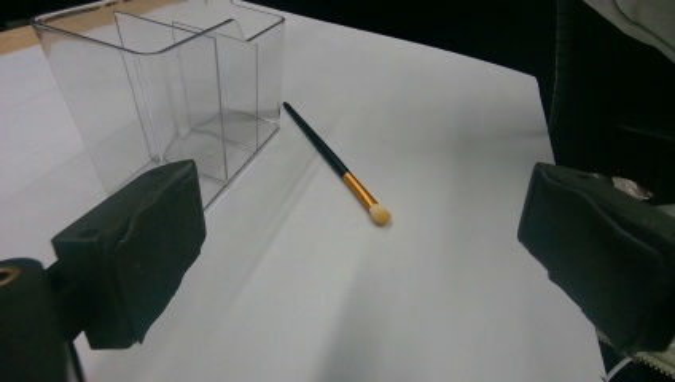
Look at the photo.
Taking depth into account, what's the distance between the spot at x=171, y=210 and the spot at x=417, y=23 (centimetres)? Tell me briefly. About 55.1 centimeters, straight-line.
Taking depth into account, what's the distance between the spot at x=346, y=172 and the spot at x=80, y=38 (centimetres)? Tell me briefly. About 16.3 centimeters, straight-line.
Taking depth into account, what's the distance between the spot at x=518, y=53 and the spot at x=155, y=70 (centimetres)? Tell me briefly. About 52.5 centimeters, straight-line.
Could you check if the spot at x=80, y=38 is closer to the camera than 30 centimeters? Yes
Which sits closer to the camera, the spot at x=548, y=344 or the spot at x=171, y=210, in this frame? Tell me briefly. The closer one is the spot at x=171, y=210.
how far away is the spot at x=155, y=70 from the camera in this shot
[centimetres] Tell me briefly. It's 13.9 centimeters away.
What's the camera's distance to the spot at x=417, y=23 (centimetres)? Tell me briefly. The camera is 53.3 centimeters from the spot at x=417, y=23.
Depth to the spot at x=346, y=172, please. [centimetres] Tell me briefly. I'd estimate 24.8 centimeters.
